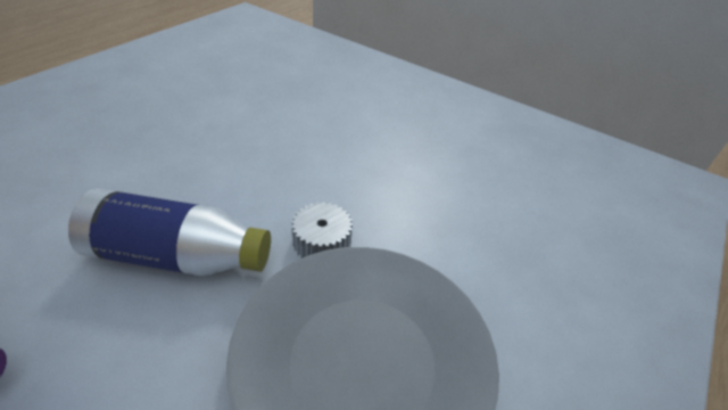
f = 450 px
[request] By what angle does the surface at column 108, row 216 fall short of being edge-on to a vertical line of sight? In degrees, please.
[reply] 63 deg
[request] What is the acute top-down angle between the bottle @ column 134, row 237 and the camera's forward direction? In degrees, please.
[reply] 85 deg
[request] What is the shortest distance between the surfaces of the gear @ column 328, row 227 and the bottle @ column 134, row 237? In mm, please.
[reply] 17mm
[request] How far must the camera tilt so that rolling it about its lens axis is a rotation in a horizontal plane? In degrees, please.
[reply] 47 deg
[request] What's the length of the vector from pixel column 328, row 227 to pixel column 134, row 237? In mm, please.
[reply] 133mm
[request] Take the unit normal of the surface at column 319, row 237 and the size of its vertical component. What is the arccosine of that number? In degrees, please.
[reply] 0 deg
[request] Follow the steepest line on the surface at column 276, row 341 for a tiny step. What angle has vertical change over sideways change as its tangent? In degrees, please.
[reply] 26 deg
